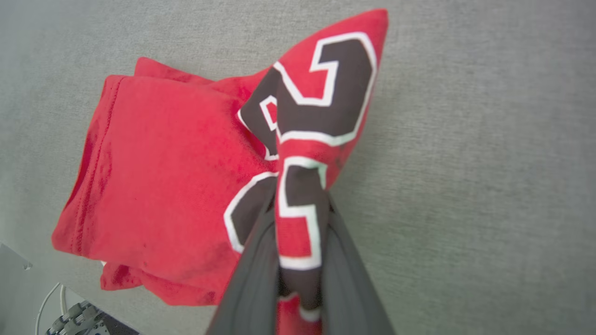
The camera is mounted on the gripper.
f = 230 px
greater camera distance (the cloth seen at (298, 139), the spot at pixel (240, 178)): spot at pixel (240, 178)
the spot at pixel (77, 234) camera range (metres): 0.143
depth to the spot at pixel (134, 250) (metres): 0.132
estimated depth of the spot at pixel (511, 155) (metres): 0.121
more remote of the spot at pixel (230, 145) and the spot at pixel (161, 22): spot at pixel (161, 22)
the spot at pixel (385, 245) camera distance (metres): 0.130
